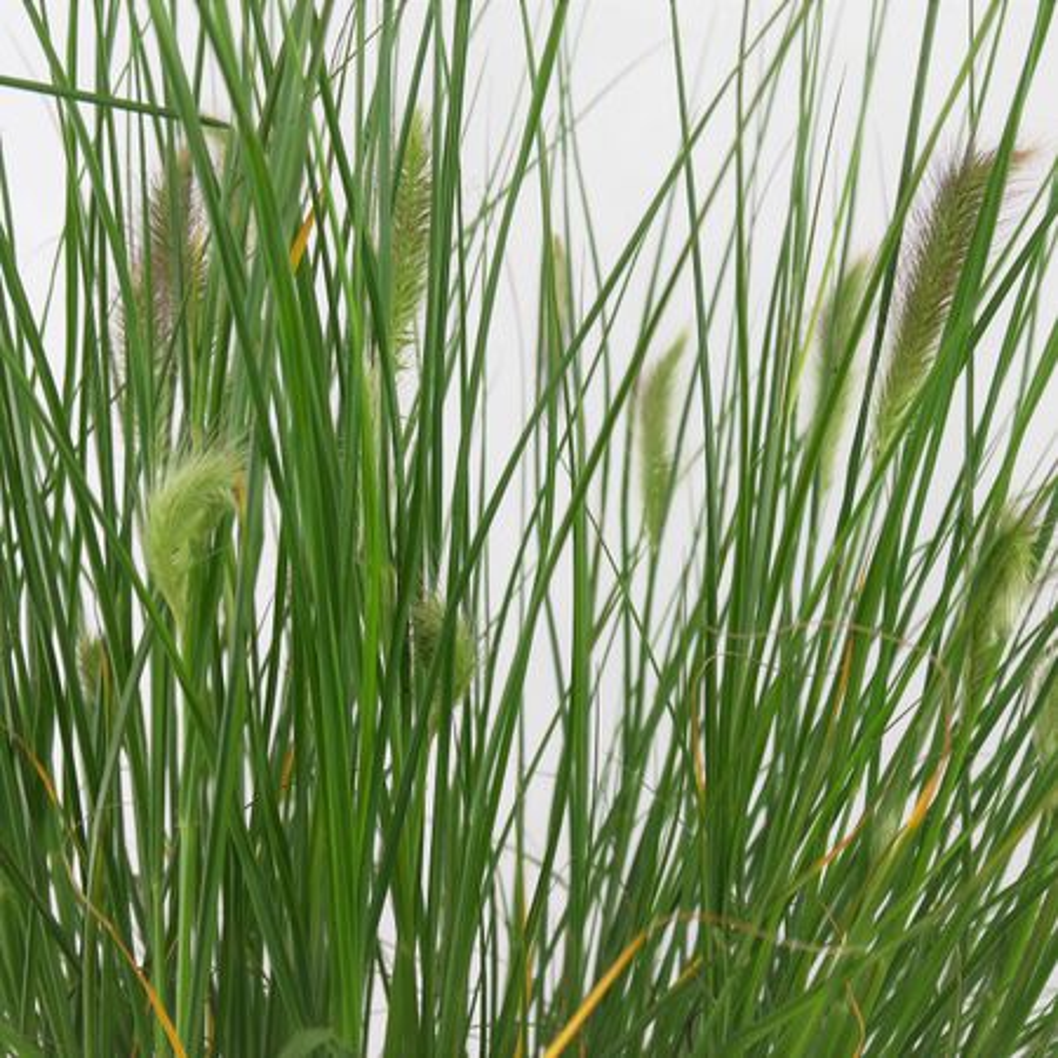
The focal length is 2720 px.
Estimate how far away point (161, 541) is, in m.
0.732
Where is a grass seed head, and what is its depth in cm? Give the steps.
Position in the image: (410, 236)
Endpoints: (400, 365), (419, 114)
Span in the image = √((419 − 400)² + (365 − 114)²) = 252 px
Actual span ≈ 8.0 cm
Distance = focal length × actual span ÷ span in the image = 2720 × 8.0 ÷ 252 = 86.3 cm
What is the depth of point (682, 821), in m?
0.974
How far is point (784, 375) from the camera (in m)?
0.938
